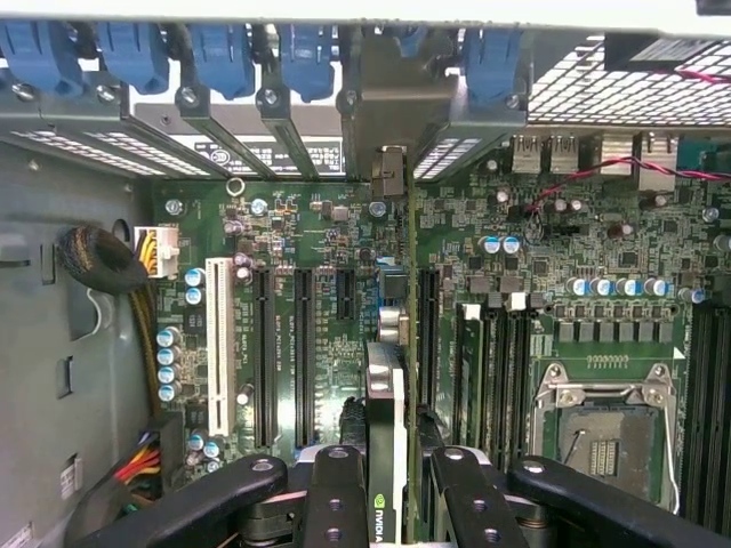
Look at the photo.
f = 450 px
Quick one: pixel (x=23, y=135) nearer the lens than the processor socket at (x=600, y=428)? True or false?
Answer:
True.
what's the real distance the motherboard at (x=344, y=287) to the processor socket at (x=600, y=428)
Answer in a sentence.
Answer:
The 3D distance between the motherboard at (x=344, y=287) and the processor socket at (x=600, y=428) comes to 15.3 centimeters.
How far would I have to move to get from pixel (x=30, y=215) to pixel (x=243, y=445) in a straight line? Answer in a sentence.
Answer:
The real-world distance between pixel (x=30, y=215) and pixel (x=243, y=445) is approximately 14.4 centimeters.
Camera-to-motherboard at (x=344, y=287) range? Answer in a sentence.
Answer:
The motherboard at (x=344, y=287) appears at a camera distance of 22.0 centimeters.
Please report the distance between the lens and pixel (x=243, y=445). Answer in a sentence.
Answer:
The estimated depth of pixel (x=243, y=445) from the camera is 23.0 centimeters.
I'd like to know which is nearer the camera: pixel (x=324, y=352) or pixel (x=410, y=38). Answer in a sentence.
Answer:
Pixel (x=324, y=352) and pixel (x=410, y=38) differ in depth, and the closer of them is pixel (x=410, y=38).
